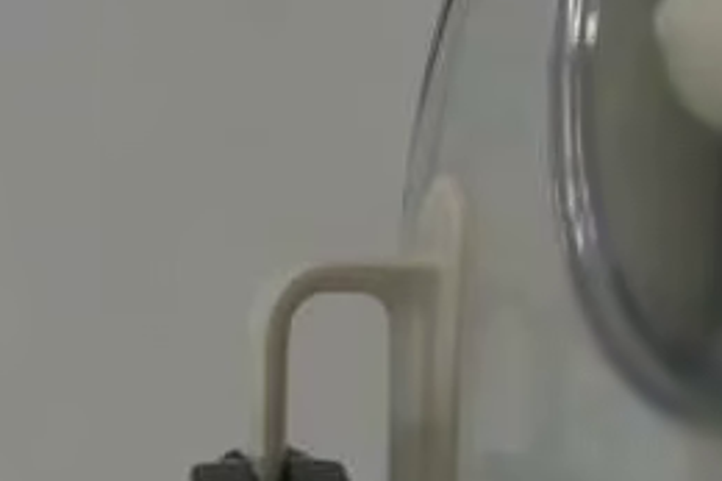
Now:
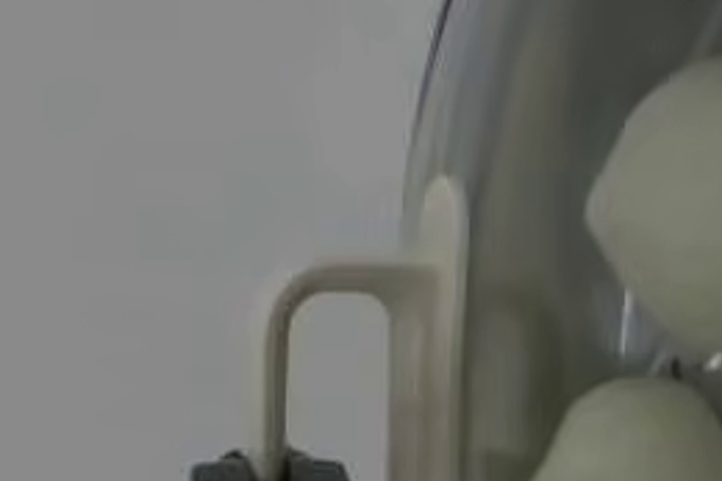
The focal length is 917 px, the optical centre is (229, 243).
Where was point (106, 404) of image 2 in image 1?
[227, 108]
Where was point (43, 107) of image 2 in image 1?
out of view
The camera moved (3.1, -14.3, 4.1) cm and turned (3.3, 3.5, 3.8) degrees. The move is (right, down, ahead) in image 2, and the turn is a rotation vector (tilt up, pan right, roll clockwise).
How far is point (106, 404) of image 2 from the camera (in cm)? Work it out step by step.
Same point in image 1: (227, 108)
Lens distortion: small
Corrected for the turn = (227, 108) rotated by (-3.3, -3.5, -3.8) degrees = (164, 164)
Shift in y = 164 − 404 = -240 px
Pixels from centre = 164 − 243 = -79 px
Depth = (focal length × move down − pixels from centre × move ahead) / shift = (917 × (-14.3) − (-79) × 4.1) / (-240) = (-13113.1 − (-323.9)) / (-240) = -12789.2 / (-240) = 53.3 cm
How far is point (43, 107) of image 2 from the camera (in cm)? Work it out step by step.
Same point in image 1: out of view, so can't triangulate
Estimated depth ≈ 54.3 cm
